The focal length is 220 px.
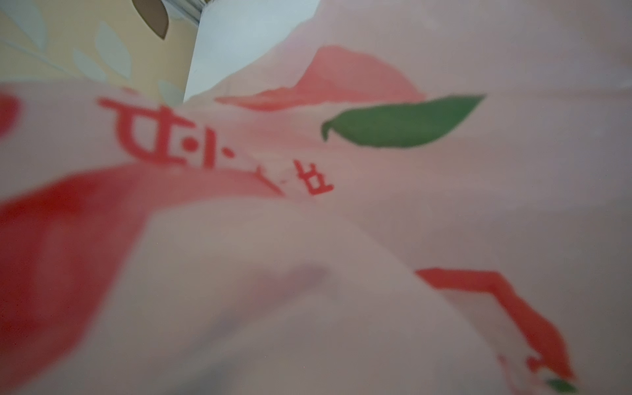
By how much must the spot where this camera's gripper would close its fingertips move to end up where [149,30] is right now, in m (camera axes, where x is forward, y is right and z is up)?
(0.341, -0.341, 0.349)

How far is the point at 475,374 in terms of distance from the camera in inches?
4.10

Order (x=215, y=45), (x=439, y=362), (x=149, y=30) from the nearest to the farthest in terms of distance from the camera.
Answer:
(x=439, y=362)
(x=215, y=45)
(x=149, y=30)

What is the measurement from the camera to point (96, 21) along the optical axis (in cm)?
37.4

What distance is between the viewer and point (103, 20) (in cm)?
38.0

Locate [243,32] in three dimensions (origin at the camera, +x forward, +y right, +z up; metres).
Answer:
(0.335, -0.121, 0.226)

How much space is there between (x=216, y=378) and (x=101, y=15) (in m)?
0.572

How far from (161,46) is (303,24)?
1.243ft

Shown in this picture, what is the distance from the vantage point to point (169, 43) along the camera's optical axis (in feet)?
1.521

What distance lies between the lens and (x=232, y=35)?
355 millimetres

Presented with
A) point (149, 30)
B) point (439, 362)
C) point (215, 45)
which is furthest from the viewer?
point (149, 30)

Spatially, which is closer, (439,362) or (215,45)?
(439,362)

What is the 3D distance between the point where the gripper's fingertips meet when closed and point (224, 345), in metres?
0.038

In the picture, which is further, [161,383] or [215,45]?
[215,45]

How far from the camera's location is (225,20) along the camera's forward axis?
0.378 metres

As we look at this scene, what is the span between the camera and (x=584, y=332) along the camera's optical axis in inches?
4.12

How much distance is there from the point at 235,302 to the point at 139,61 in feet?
1.730

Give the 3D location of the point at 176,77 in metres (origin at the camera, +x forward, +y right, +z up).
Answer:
(0.475, -0.316, 0.231)

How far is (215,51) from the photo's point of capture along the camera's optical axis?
380 millimetres

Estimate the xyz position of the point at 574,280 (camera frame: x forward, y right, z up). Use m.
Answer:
(0.109, 0.124, -0.041)

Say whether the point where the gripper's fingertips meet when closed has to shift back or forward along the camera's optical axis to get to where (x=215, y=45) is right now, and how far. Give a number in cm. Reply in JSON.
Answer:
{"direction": "forward", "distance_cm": 29.0}

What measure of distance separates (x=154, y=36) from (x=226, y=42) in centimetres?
20.3

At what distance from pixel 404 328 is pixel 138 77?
0.570 meters

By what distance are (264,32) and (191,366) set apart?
1.149 feet

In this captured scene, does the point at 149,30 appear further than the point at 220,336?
Yes

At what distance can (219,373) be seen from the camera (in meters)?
0.083

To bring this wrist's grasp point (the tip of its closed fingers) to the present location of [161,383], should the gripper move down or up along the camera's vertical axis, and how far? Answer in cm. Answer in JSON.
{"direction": "down", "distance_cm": 1.9}
